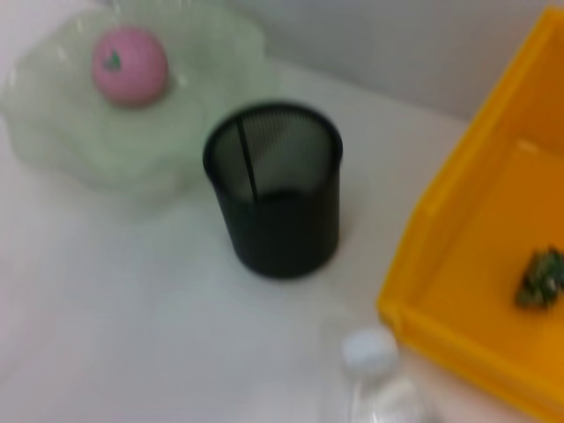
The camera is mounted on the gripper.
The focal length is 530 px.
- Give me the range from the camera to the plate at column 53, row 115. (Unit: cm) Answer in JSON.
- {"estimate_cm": 42.3}
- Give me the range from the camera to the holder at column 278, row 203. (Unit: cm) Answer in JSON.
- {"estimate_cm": 30.0}
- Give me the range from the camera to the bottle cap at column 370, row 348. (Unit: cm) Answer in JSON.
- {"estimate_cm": 34.1}
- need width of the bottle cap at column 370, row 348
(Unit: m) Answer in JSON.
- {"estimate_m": 0.036}
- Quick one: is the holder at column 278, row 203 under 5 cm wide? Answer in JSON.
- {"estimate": false}
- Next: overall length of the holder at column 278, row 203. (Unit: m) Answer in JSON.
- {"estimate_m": 0.119}
